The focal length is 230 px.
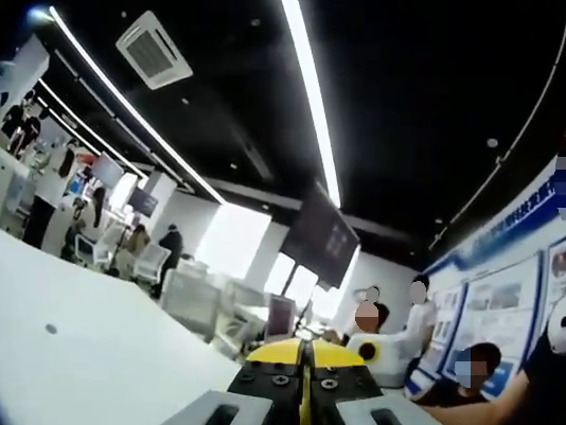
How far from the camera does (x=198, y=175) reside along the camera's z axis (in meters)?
4.677

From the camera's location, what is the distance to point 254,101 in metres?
2.364

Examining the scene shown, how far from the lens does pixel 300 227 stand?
3.072 ft

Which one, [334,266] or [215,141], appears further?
[215,141]

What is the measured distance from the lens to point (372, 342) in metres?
0.198

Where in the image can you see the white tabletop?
(73, 361)

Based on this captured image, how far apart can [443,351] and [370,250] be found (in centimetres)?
318.5

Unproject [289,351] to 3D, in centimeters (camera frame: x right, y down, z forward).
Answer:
(0.2, 5.9, 8.3)

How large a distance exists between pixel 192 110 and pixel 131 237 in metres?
2.019

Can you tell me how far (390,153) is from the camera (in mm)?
2280

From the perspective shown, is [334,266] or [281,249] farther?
[334,266]

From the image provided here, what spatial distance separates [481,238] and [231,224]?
17.373 feet

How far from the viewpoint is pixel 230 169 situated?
4.238 m

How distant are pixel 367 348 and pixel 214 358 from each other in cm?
76.1

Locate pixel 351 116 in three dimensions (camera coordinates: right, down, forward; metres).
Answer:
(0.668, -1.001, 2.070)

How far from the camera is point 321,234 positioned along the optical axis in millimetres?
1050

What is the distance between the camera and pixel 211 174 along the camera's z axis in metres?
4.791

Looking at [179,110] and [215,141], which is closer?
[179,110]
